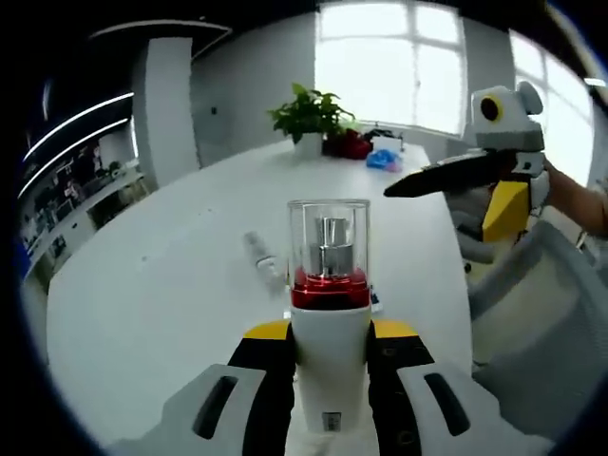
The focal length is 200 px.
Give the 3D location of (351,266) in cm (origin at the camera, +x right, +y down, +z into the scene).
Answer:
(1.3, 1.5, 9.1)

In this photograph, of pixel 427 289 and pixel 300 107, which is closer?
pixel 427 289

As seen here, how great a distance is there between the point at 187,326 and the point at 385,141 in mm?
829

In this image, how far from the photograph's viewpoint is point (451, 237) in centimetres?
35.4

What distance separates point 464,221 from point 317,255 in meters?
1.240

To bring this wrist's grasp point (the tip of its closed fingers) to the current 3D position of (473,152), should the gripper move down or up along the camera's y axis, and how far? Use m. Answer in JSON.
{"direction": "up", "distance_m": 0.137}

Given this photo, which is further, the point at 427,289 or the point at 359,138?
the point at 359,138

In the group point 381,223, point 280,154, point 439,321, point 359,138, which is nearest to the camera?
point 439,321

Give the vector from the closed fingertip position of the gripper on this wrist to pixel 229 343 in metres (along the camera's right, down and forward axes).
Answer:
(-0.107, 0.078, 0.068)

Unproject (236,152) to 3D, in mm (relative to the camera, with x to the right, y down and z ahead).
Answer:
(-1226, -1144, 2471)

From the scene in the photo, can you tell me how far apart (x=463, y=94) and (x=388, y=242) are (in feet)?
6.955

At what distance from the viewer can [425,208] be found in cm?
46.2

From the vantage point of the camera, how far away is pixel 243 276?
0.934 ft

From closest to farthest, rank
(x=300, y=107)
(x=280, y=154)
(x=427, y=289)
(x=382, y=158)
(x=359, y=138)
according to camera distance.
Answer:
(x=427, y=289) < (x=382, y=158) < (x=300, y=107) < (x=359, y=138) < (x=280, y=154)

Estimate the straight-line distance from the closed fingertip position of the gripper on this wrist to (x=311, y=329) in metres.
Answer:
0.038

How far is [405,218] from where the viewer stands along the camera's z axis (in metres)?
0.419

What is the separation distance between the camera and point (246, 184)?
0.627m

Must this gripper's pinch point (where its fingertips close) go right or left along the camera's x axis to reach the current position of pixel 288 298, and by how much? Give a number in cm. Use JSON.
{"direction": "left", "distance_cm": 4.3}

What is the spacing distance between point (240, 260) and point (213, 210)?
0.253 metres

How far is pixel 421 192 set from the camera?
18.8 cm

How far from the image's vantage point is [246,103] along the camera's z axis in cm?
203.2

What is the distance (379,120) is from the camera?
178.2 centimetres

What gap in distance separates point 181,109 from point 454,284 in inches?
114.16

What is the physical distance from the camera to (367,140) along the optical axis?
0.930 metres

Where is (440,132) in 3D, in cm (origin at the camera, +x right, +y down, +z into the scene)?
(119.4, -103.7, 161.3)

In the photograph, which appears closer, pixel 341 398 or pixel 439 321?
pixel 341 398

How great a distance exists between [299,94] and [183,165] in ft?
7.099
